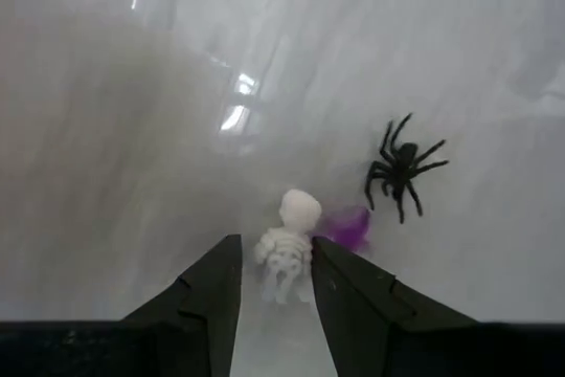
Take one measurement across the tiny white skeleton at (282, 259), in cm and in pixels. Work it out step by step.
Real span ~ 3.7 cm
Opposite edges: (277, 301), (293, 189)
Span in the image = sqrt((293 - 277)**2 + (301 - 189)**2) = 113 px
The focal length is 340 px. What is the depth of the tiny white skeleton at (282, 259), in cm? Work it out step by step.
Depth = focal length * real span / span in the image = 340 * 3.7 / 113 = 11.1 cm
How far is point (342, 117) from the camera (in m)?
0.107
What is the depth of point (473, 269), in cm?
13.5
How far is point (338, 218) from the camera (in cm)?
11.4
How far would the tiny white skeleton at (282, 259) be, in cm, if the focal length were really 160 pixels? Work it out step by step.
Depth = focal length * real span / span in the image = 160 * 3.7 / 113 = 5.2 cm
